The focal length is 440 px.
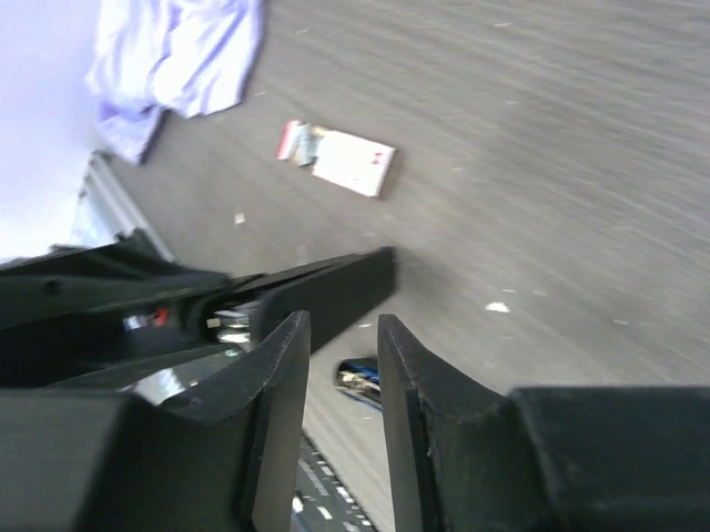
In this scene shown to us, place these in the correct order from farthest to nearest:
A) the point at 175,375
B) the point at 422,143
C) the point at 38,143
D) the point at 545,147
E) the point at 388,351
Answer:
1. the point at 38,143
2. the point at 175,375
3. the point at 422,143
4. the point at 545,147
5. the point at 388,351

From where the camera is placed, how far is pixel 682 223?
220 millimetres

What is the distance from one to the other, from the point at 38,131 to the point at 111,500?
2.511 ft

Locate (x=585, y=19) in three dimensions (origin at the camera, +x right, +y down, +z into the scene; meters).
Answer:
(0.138, -0.147, 0.252)

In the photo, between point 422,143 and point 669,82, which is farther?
point 422,143

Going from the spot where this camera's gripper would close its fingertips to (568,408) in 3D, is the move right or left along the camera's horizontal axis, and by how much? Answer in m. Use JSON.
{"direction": "right", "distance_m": 0.019}

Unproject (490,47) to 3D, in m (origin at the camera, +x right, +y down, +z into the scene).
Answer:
(0.094, -0.149, 0.288)

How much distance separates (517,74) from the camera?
0.904 ft

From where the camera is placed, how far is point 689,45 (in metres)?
0.221

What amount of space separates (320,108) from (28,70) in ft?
1.521

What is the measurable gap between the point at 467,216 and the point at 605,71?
0.112 metres

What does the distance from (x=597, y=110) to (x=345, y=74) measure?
0.663 feet

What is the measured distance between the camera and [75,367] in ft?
0.711

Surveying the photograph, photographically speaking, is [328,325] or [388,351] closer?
[388,351]

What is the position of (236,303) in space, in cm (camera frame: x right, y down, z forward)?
(-6.0, 1.7, 23.3)

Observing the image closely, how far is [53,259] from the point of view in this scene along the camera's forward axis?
21.4 cm

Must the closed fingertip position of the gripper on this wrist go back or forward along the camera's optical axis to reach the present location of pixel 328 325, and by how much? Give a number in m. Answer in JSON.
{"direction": "forward", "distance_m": 0.086}

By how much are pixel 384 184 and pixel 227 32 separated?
26.0 cm

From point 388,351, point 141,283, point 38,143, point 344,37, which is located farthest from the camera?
point 38,143

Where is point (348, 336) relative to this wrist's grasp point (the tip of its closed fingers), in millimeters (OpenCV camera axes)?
(2, 35, 203)

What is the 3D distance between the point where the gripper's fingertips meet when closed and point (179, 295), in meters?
0.111

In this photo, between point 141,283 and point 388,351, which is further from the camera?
point 141,283

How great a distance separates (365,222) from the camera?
34.7cm

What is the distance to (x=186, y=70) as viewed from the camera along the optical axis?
1.524 ft

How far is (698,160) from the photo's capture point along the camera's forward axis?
0.711ft

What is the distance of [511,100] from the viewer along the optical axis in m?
0.277

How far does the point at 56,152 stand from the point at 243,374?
0.735 m
